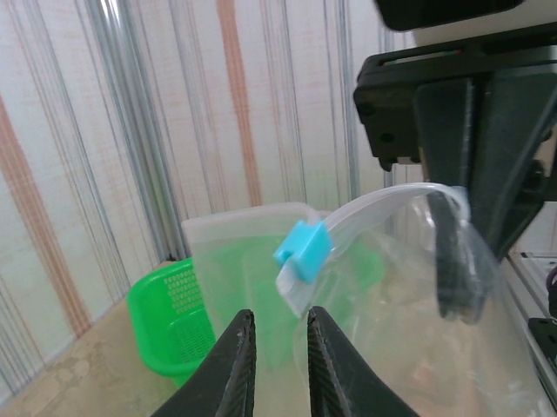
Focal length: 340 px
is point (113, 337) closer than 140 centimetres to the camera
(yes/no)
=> yes
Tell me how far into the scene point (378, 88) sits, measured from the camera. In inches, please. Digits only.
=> 5.5
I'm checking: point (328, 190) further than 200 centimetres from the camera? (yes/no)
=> no
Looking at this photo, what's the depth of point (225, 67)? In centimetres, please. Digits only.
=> 70.5
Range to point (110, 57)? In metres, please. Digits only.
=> 0.719
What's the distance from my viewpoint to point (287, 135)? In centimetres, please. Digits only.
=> 72.1
